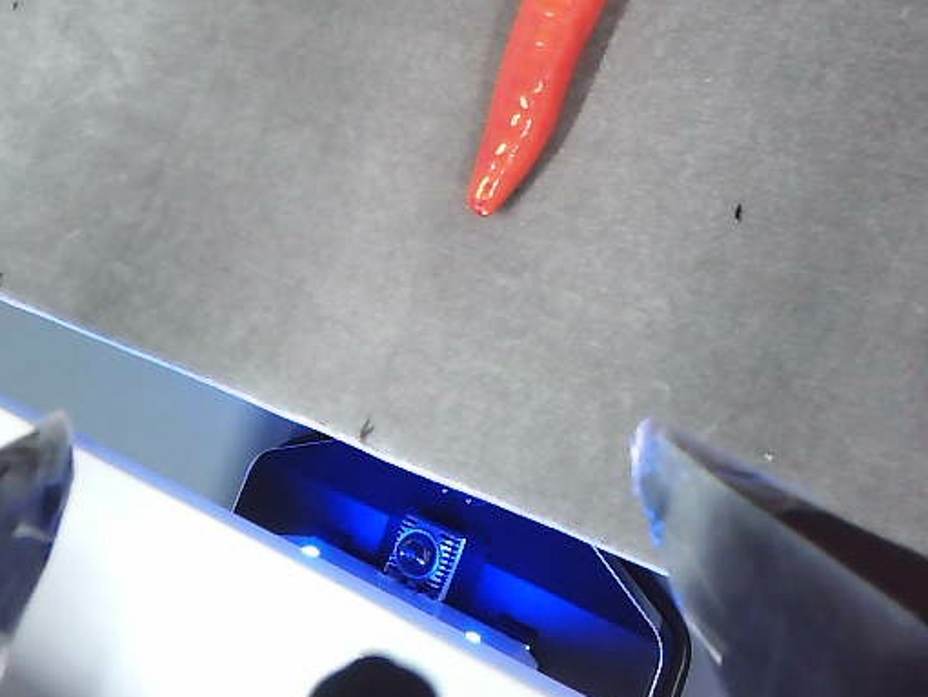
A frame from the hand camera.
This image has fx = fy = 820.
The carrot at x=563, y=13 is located 22.7 cm from the end effector's fingertips.
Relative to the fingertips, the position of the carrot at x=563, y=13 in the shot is higher.
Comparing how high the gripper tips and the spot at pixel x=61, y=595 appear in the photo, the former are higher.
